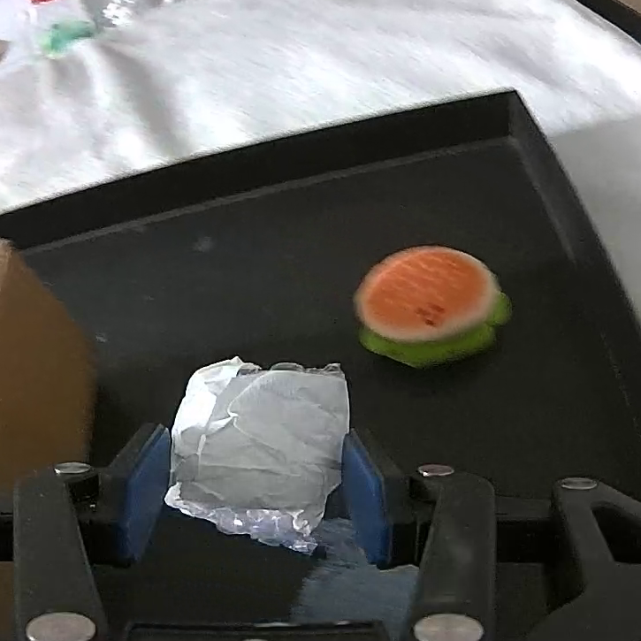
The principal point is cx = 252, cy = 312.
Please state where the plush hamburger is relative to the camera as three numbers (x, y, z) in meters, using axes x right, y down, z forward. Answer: (0.065, 0.009, 0.246)
